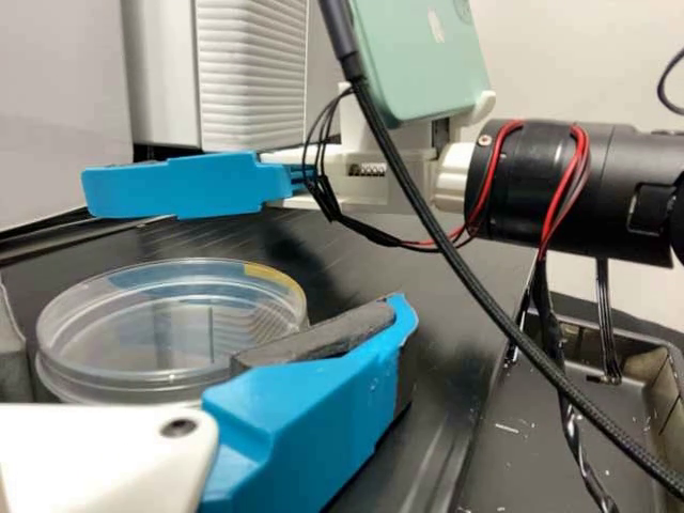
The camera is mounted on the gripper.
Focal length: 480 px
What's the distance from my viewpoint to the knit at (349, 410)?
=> This photo doesn't show any knit.
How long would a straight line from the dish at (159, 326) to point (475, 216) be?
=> 145 millimeters
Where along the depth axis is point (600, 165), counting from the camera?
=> 192 millimeters
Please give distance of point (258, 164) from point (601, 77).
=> 685 millimeters
